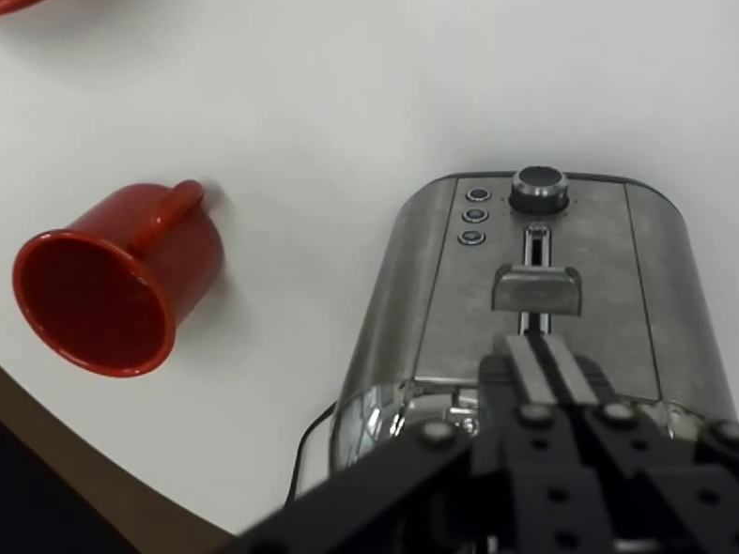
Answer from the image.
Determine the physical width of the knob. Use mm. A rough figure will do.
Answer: 25 mm
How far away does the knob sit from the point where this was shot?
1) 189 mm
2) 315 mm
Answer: 2)
